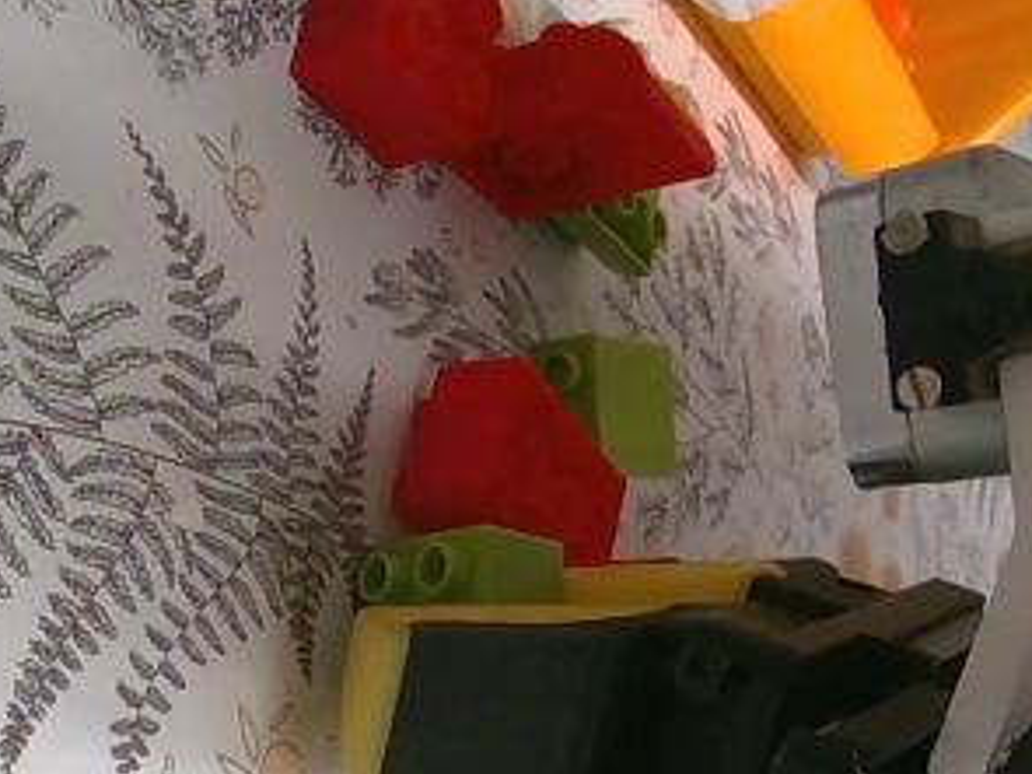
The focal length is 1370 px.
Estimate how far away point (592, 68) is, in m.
0.254
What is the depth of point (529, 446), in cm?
25.7
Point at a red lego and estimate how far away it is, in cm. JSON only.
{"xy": [502, 457], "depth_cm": 25.1}
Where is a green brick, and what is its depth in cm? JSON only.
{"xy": [463, 565], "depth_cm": 23.7}
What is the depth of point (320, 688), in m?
0.245
